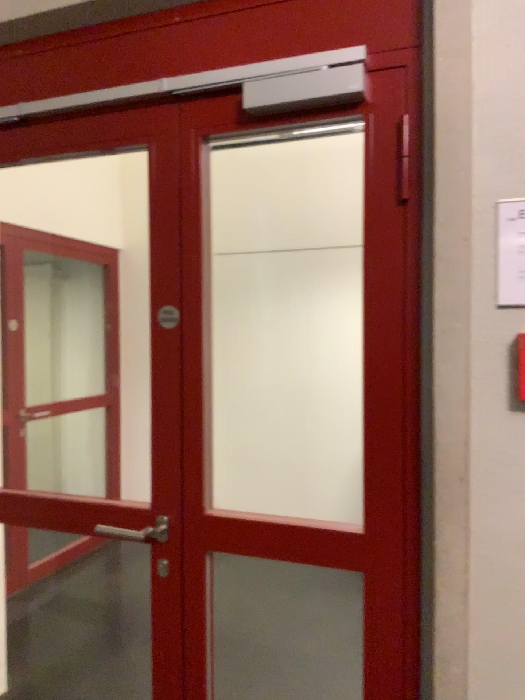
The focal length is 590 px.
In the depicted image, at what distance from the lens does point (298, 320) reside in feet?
13.8

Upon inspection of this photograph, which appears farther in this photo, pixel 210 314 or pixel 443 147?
pixel 210 314

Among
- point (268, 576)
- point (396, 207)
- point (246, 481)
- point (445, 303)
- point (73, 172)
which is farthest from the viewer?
point (246, 481)

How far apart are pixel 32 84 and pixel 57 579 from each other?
9.29 feet

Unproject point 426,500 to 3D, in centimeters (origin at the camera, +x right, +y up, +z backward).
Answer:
(35, -33, -123)

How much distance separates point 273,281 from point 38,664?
8.91 ft

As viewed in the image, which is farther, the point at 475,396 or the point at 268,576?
the point at 268,576

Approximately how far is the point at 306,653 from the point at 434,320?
88.5 inches

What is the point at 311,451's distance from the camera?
13.8ft

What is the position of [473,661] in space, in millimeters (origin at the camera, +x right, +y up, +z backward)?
(439, -663, -1221)

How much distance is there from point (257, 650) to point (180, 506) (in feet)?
5.63

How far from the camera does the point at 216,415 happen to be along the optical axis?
440cm

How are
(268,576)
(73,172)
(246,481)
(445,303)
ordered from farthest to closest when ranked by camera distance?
(246,481) → (73,172) → (268,576) → (445,303)

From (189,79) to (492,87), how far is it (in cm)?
71

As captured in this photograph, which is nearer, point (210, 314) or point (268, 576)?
point (268, 576)

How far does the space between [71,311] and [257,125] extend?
3832mm

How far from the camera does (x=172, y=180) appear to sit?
4.91 ft

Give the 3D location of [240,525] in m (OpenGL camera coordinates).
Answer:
(-0.05, -0.45, -1.46)

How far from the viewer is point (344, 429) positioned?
13.5 feet

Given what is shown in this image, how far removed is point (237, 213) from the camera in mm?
4367

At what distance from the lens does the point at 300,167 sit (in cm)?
417

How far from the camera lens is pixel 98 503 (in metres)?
1.63

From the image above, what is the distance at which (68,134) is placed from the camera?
1.60 metres
